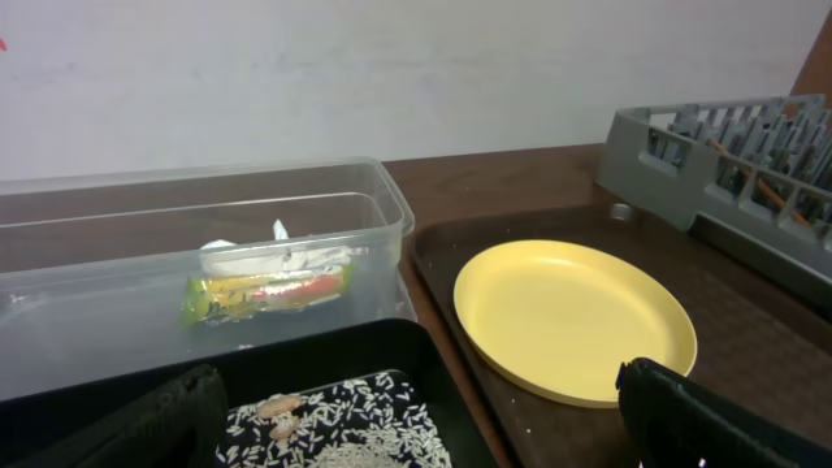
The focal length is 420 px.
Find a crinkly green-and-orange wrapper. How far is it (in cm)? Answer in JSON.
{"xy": [226, 298], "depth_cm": 25.8}
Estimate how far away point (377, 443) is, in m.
0.250
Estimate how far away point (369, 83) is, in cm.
56.1
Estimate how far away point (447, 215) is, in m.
0.499
